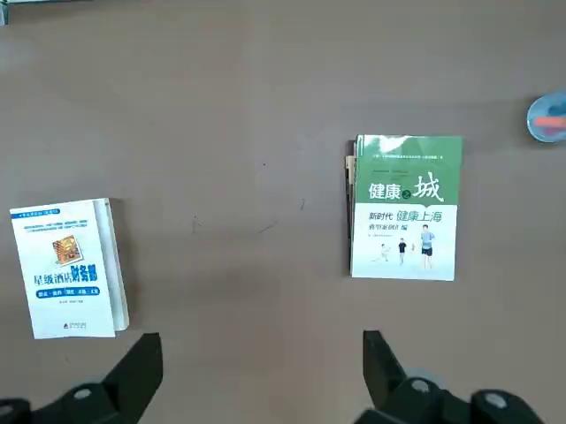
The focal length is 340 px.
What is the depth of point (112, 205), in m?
0.612
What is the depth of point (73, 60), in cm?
59.2
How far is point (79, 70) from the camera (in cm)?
59.4
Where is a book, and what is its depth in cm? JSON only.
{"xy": [65, 240], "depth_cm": 58.0}
